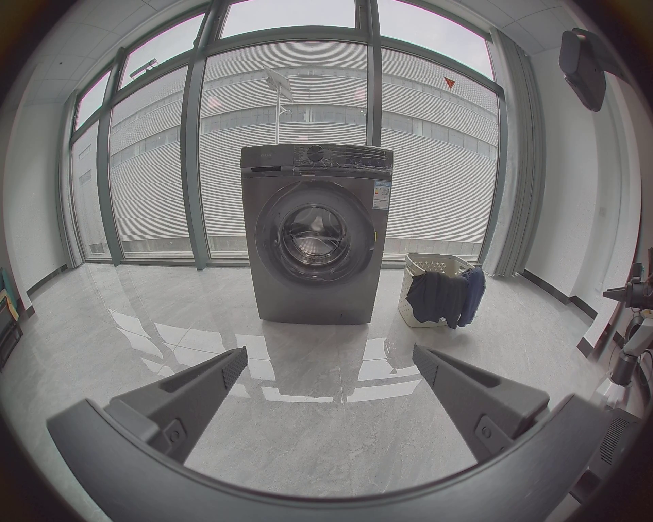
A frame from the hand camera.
Which has more distance from the camera: point x=193, y=175 or point x=168, y=223?
Answer:
point x=168, y=223
what depth is point x=185, y=276 at
Answer:
1.30 meters
In the actual world, point x=435, y=249 is how far from point x=168, y=223?
Answer:
2.69 meters
